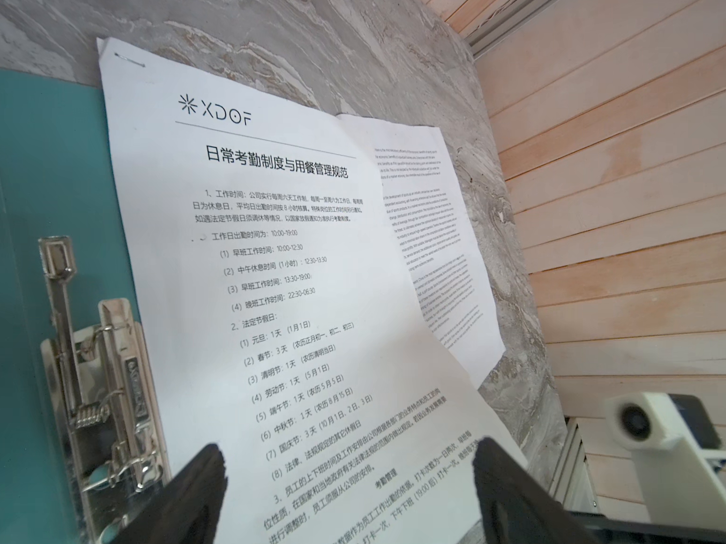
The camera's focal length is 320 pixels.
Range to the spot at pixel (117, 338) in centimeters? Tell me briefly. Close to 13.3 centimetres.
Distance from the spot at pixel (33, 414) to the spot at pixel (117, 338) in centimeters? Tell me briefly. Just about 3.5 centimetres.
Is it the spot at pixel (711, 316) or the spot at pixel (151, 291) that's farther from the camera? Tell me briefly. The spot at pixel (711, 316) is further.
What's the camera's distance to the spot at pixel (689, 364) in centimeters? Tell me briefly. That's 53.7 centimetres.
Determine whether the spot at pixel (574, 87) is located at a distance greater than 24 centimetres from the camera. yes
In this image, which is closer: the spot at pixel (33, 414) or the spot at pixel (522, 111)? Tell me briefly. The spot at pixel (33, 414).
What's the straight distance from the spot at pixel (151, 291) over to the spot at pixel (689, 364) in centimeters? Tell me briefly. I get 75.6 centimetres.
